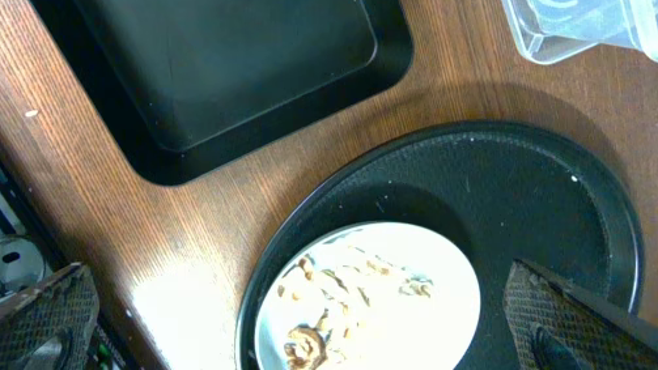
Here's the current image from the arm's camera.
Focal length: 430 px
Say whether the arm needs to shift left or right to align with the black tray near column 215, row 1. Use a full sentence. -> The black tray near column 215, row 1 lies to the gripper's left.
How far in front of the tool tip does the black tray near column 215, row 1 sit along the gripper's pointing direction, ignoring sideways offset? Use a full sentence. -> In the pointing direction, the distance still to close between the jaws and the black tray near column 215, row 1 is 21.4 centimetres.
What vertical offset, in the gripper frame, lies between the black tray near column 215, row 1 and the gripper's approach axis? Use a full sentence. -> In gripper coordinates, the vertical delta from the gripper's pointing axis to the black tray near column 215, row 1 is 2.9 centimetres up.
